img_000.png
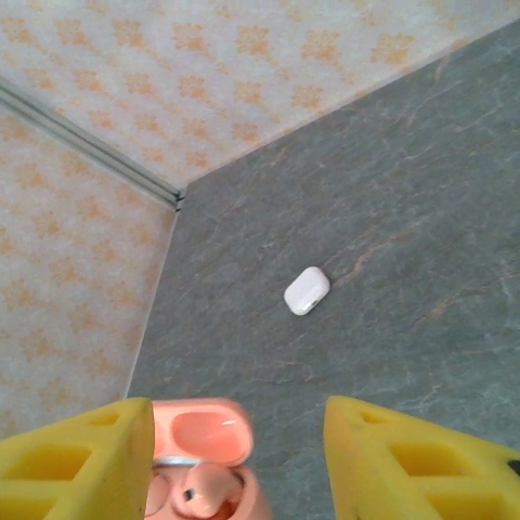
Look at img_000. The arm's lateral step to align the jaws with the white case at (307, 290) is 8.4 cm right.
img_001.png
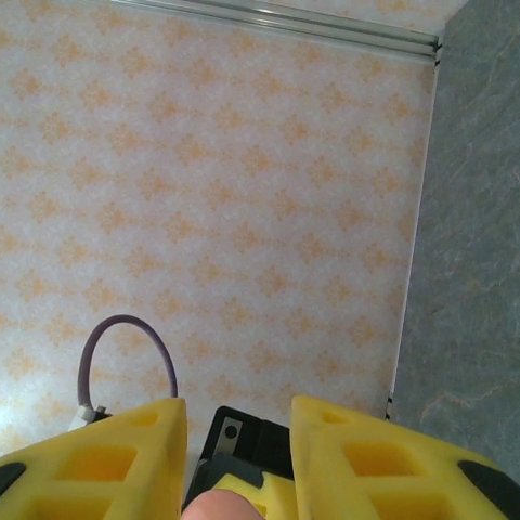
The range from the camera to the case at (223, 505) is 10.7 cm.
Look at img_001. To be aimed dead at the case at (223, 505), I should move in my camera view down.
